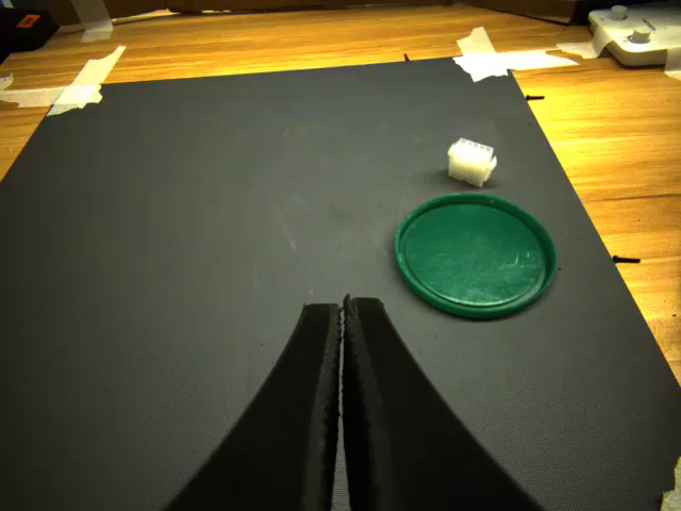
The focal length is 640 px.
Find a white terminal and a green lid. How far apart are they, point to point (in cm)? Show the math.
White terminal: at (470, 162), depth ≈ 36.9 cm
Green lid: at (476, 253), depth ≈ 33.4 cm
Offset across the image ≈ 5.2 cm
Depth offset = 36.9 - 33.4 = 3.5 cm
Straight-line distance = √(offset across the image² + depth offset²) = √(5.2² + 3.5²) = 6.3 cm
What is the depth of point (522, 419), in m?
0.271
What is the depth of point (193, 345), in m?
0.315
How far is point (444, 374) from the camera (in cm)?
29.0
